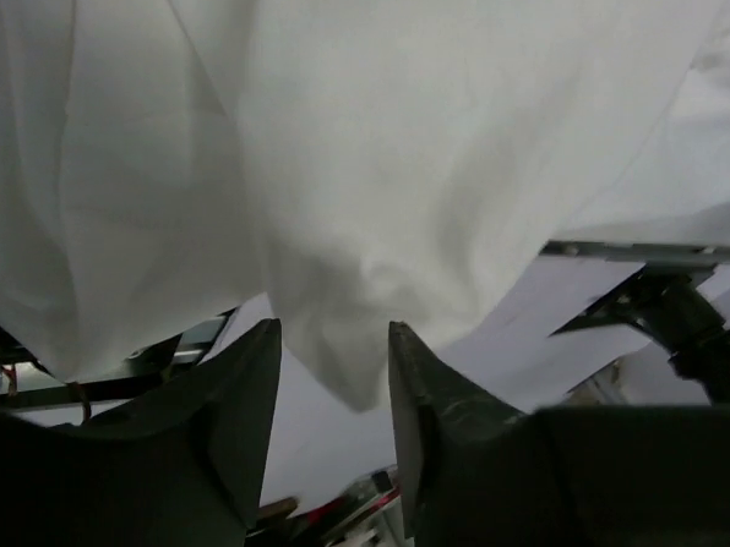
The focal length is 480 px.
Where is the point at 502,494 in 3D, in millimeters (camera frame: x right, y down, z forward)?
(12, 20, 43)

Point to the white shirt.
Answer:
(396,163)

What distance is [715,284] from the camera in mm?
653

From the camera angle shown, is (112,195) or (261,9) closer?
(261,9)

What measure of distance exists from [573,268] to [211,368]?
1.105ft

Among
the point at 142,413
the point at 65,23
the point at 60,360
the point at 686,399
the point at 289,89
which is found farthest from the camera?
the point at 686,399

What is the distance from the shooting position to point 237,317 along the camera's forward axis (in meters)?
0.23

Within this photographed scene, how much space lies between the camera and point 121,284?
178 mm

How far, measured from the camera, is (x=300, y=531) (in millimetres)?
900

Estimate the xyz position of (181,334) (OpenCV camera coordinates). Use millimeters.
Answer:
(-86, 29, 223)

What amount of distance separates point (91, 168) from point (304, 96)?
0.07m

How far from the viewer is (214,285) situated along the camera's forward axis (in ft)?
0.68

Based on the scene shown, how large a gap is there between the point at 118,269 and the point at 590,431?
177 mm

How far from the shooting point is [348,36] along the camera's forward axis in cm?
13.7

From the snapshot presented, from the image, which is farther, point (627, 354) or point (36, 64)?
point (627, 354)

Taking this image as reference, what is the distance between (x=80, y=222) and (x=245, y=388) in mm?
95

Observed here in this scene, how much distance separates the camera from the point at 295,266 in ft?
0.51

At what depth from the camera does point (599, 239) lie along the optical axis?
1.167 ft
